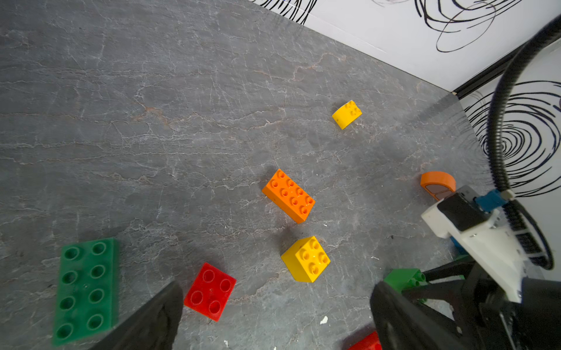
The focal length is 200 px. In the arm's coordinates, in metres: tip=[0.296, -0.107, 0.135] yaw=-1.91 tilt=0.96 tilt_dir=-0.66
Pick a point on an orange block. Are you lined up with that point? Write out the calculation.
Orange block: at (288, 196)
Spot straight below the gripper: (236, 280)
Offset right in the image ≈ 0.062 m
Offset up in the image ≈ 0.086 m
Image right, in the arm's axes = (cos(yaw), sin(yaw)) = (cos(-1.91), sin(-1.91)) = (-0.333, -0.943)
Image up, in the arm's axes = (-sin(yaw), cos(yaw)) = (0.943, -0.333)
Move = offset right × image right + offset up × image up = 0.062 × (-0.333, -0.943) + 0.086 × (0.943, -0.333) = (0.060, -0.087) m
New position = tip + move = (0.296, -0.107) + (0.060, -0.087) = (0.356, -0.194) m
Distance to move = √(0.060² + (-0.087)²) = 0.106 m
Lined up (within 0.02 m)? 0.106 ≥ 0.02, so no
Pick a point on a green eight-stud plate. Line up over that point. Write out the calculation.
Green eight-stud plate: at (86, 288)
Spot straight below the gripper: (236, 280)
Offset right in the image ≈ -0.108 m
Offset up in the image ≈ -0.003 m
Image right, in the arm's axes = (cos(yaw), sin(yaw)) = (cos(-1.91), sin(-1.91)) = (-0.333, -0.943)
Image up, in the arm's axes = (-sin(yaw), cos(yaw)) = (0.943, -0.333)
Move = offset right × image right + offset up × image up = -0.108 × (-0.333, -0.943) + (-0.003) × (0.943, -0.333) = (0.033, 0.103) m
New position = tip + move = (0.296, -0.107) + (0.033, 0.103) = (0.329, -0.004) m
Distance to move = √(0.033² + 0.103²) = 0.108 m
Lined up before the move (within 0.02 m)? 0.108 ≥ 0.02, so no
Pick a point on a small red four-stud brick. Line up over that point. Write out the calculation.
Small red four-stud brick: at (211, 290)
Spot straight below the gripper: (236, 280)
Offset right in the image ≈ -0.021 m
Offset up in the image ≈ -0.006 m
Image right, in the arm's axes = (cos(yaw), sin(yaw)) = (cos(-1.91), sin(-1.91)) = (-0.333, -0.943)
Image up, in the arm's axes = (-sin(yaw), cos(yaw)) = (0.943, -0.333)
Move = offset right × image right + offset up × image up = -0.021 × (-0.333, -0.943) + (-0.006) × (0.943, -0.333) = (0.001, 0.022) m
New position = tip + move = (0.296, -0.107) + (0.001, 0.022) = (0.297, -0.085) m
Distance to move = √(0.001² + 0.022²) = 0.022 m
Lined up before the move (within 0.02 m)? 0.022 ≥ 0.02, so no
